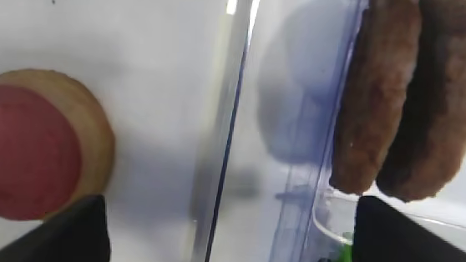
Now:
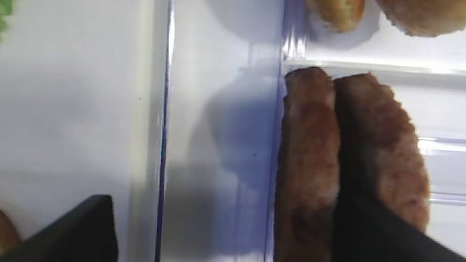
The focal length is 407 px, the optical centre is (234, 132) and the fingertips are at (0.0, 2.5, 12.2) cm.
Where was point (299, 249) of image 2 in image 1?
[371, 118]
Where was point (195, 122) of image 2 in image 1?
[271, 36]
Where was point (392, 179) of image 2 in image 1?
[461, 60]
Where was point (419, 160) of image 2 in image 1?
out of view
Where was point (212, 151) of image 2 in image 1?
[283, 64]
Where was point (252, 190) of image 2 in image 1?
[316, 105]
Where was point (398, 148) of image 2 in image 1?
out of view
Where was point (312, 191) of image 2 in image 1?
[392, 65]
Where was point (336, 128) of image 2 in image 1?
[419, 16]
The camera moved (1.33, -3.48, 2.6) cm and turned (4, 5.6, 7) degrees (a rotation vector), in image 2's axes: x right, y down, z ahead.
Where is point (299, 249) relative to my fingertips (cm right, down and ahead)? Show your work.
Same point in image 1: (371, 118)
Lens distortion: small
Corrected for the turn = (371, 118) rotated by (-4, -5.6, -7) degrees = (327, 133)
Shift in y = 133 − 249 = -116 px
Pixels from centre = 133 − 132 = 1 px
Depth = (focal length × move down − pixels from centre × move ahead) ÷ shift = (407 × (-3.48) − 1 × 2.6) ÷ (-116) = (-1416.36 − 2.6) ÷ (-116) = -1418.96 ÷ (-116) = 12.2 cm
Right of the camera = (x − centre x) × depth ÷ focal length = (299 − 234) × 12.2 ÷ 407 = 1.9 cm
Down from the camera = (y − centre y) × depth ÷ focal length = (249 − 132) × 12.2 ÷ 407 = 3.5 cm
Offset = (right, down, depth) − fingertips = (1.9, 3.5, 12.2) − (0.0, 2.5, 12.2) = (1.9, 1.0, 0.0) cm
Would closing now pinch that exact spot? yes
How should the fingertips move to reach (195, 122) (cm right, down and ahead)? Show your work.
Same point in image 1: (271, 36)
Lens distortion: small
Corrected for the turn = (271, 36) rotated by (-4, -5.6, -7) degrees = (221, 64)
Shift in y = 64 − 122 = -58 px
Pixels from centre = 64 − 132 = -68 px
Depth = (focal length × move down − pixels from centre × move ahead) ÷ shift = (407 × (-3.48) − (-68) × 2.6) ÷ (-58) = (-1416.36 − (-176.8)) ÷ (-58) = -1239.56 ÷ (-58) = 21.4 cm
Right of the camera = (x − centre x) × depth ÷ focal length = (195 − 234) × 21.4 ÷ 407 = -2.1 cm
Down from the camera = (y − centre y) × depth ÷ focal length = (122 − 132) × 21.4 ÷ 407 = -0.5 cm
Offset = (right, down, depth) − fingertips = (-2.1, -0.5, 21.4) − (0.0, 2.5, 12.2) = (-2.1, -3.0, 9.2) cm
Would closing now pinch that exact spot? no
